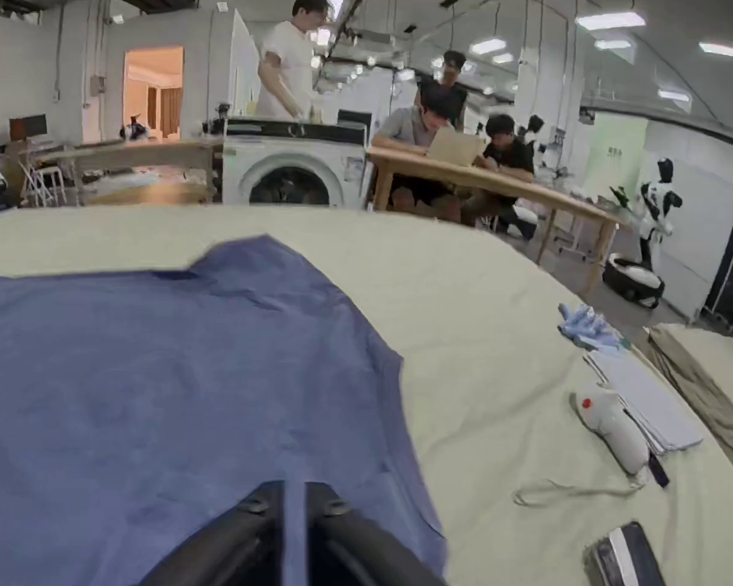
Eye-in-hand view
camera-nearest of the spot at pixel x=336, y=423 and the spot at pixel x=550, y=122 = the spot at pixel x=336, y=423
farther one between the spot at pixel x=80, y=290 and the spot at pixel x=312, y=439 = the spot at pixel x=80, y=290
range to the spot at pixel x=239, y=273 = 43.4 cm
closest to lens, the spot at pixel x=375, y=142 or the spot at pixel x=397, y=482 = the spot at pixel x=397, y=482
